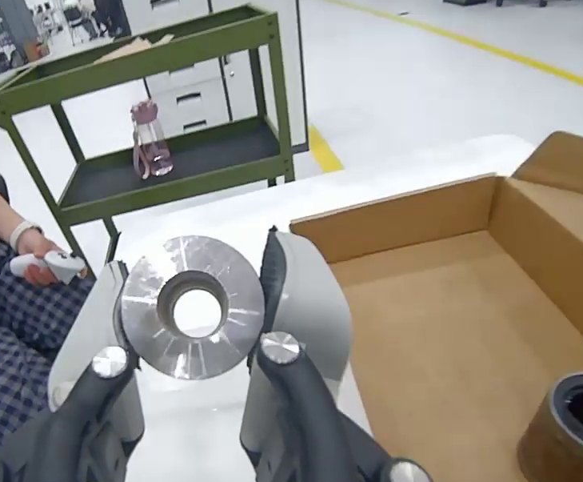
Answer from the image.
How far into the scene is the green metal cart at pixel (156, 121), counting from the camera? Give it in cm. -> 109.2
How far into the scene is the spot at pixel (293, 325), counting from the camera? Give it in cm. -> 10.0
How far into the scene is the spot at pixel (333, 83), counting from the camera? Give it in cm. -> 282.6
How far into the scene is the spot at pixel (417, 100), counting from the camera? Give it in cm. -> 237.4
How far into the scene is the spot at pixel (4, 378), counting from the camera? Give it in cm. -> 46.8
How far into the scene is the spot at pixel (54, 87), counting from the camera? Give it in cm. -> 77.7
